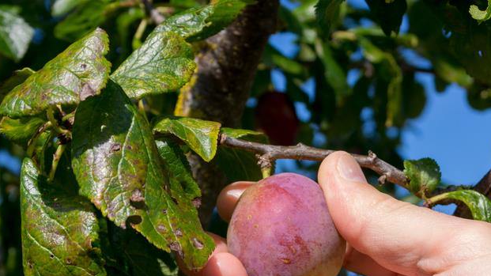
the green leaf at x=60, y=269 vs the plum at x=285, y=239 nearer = the green leaf
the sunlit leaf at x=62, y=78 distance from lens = 34.7 cm
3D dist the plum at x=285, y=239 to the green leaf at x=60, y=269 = 9.5 cm
